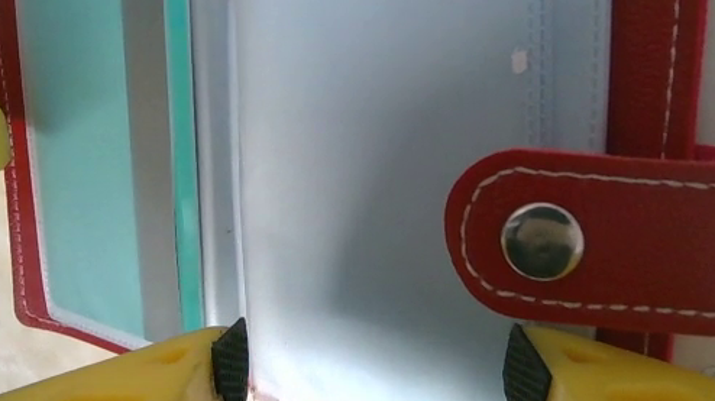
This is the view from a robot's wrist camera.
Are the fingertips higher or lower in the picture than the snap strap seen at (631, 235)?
Lower
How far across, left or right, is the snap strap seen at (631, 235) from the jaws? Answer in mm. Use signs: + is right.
+33
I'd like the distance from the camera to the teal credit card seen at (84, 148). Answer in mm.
132
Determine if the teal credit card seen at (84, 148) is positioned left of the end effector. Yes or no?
Yes
